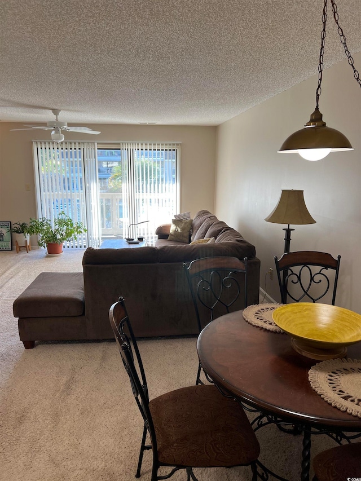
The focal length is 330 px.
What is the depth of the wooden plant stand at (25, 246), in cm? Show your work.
Edges: (15, 246), (31, 246)
True span ≈ 30.0 cm
Span in the image = 31 − 15 = 16 px
Depth = focal length × true span ÷ span in the image = 330 × 30.0 ÷ 16 = 618.8 cm
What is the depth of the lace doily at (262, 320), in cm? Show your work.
Edges: (242, 311), (282, 331)
True span ≈ 24.2 cm
Span in the image = √((282 − 242)² + (331 − 311)²) = 45 px
Depth = focal length × true span ÷ span in the image = 330 × 24.2 ÷ 45 = 177.5 cm
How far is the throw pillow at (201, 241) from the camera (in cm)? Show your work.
Edges: (190, 242), (215, 239)
True span ≈ 30.0 cm
Span in the image = √((215 − 190)² + (242 − 239)²) = 25 px
Depth = focal length × true span ÷ span in the image = 330 × 30.0 ÷ 25 = 396.0 cm
